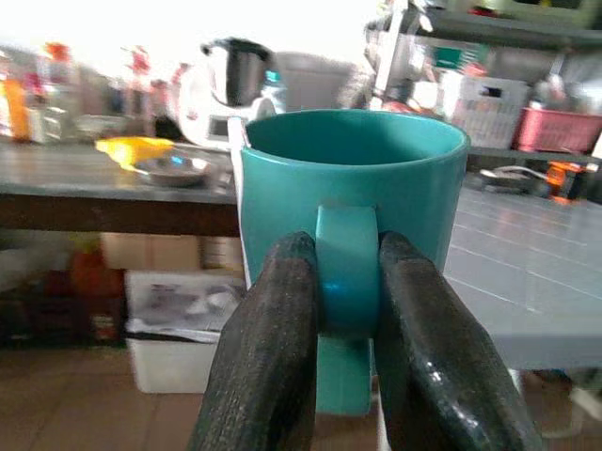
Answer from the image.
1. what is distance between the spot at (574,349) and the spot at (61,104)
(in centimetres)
Around 124.1 cm.
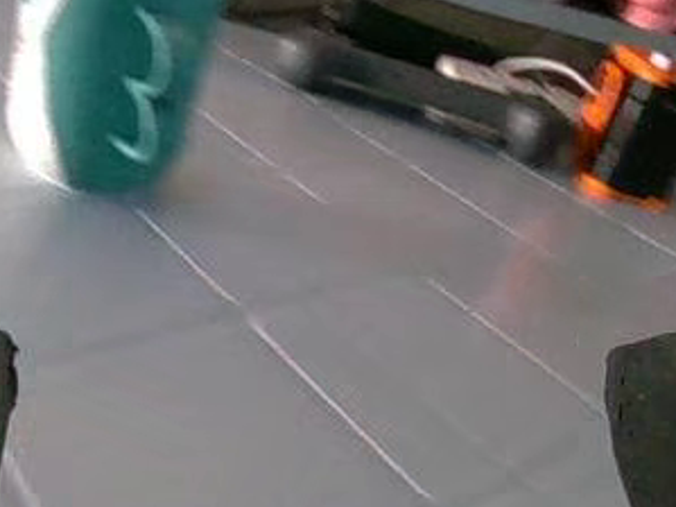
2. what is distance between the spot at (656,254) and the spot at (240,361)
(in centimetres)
Around 32.3 cm.
